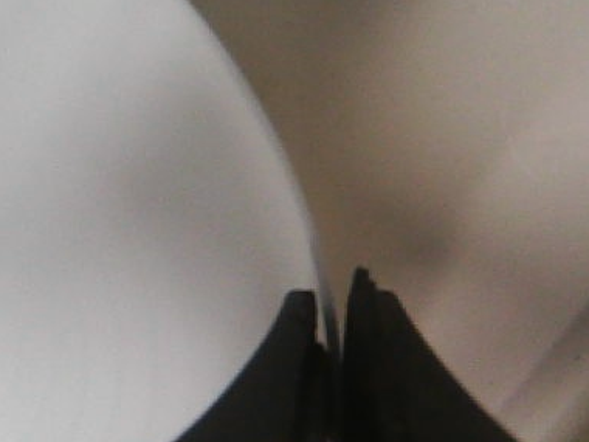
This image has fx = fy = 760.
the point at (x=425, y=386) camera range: 9.0 centimeters
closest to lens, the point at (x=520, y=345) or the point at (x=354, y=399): The point at (x=354, y=399)
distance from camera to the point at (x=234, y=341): 15.0 centimeters
